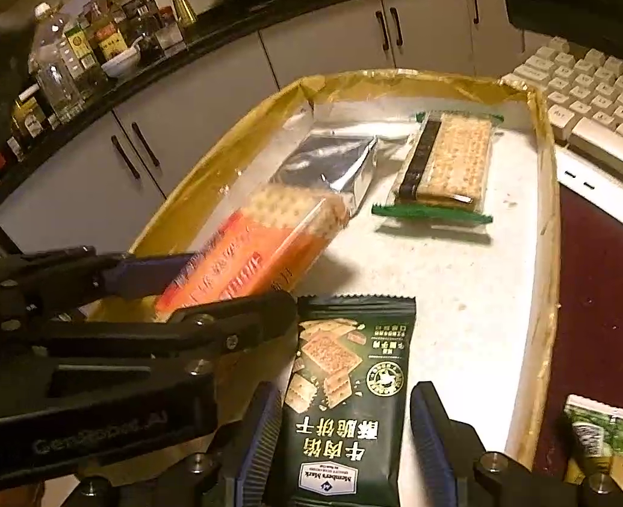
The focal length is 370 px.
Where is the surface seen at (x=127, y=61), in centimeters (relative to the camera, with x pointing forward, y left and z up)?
(81.1, 50.1, 52.3)

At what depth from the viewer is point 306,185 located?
0.707 feet

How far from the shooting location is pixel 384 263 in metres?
0.182

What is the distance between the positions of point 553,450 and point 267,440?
10.6cm

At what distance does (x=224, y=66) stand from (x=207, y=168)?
0.720 metres

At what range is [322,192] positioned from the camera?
158 millimetres

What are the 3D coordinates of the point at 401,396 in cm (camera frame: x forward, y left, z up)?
(12.6, -3.3, -5.3)

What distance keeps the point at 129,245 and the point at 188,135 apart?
0.317 m

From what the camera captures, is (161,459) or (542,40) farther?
(542,40)

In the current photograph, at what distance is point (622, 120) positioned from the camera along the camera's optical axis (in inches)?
6.79

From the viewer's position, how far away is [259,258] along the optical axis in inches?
5.80

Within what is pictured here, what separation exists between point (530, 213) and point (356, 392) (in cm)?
13.1

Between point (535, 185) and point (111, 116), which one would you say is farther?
point (111, 116)

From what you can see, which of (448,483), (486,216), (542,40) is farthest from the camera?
(542,40)

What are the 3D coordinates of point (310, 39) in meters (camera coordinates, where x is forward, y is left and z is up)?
(0.865, 0.015, 0.568)

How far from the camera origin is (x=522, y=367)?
0.122m

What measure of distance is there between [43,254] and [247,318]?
0.112 metres

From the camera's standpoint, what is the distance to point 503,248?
0.538ft

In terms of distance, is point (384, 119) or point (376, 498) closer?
point (376, 498)

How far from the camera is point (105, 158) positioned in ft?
2.485

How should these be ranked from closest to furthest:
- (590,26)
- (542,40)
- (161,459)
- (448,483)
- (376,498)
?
(448,483)
(376,498)
(161,459)
(590,26)
(542,40)

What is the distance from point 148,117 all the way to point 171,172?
15.5cm

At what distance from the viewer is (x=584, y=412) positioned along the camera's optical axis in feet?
0.308
